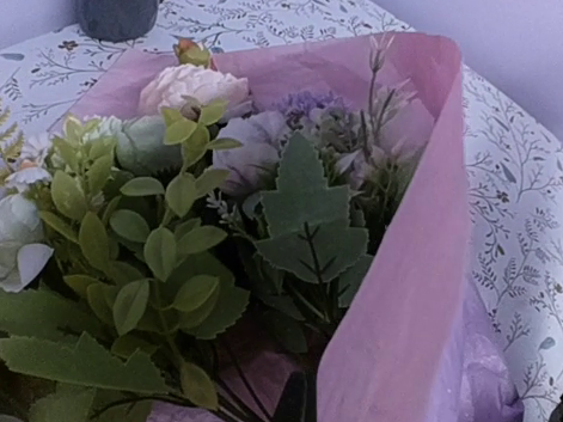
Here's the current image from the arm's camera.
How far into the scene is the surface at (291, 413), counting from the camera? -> 7.5 cm
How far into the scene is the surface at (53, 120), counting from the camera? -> 28.3 cm
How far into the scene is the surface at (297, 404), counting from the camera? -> 7.8 cm
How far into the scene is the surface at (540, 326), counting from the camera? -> 29.6 cm
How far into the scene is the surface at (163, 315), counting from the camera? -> 15.9 cm
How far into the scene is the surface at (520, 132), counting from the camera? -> 50.0 cm
